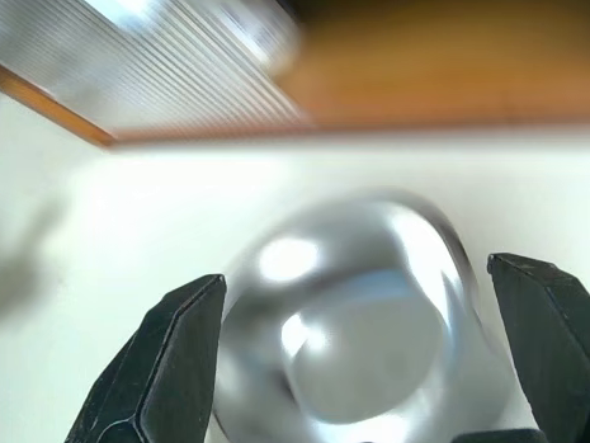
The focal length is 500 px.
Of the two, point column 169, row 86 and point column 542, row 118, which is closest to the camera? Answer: point column 542, row 118
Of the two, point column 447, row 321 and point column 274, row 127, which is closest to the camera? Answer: point column 447, row 321
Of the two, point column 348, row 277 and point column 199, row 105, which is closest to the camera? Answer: point column 348, row 277
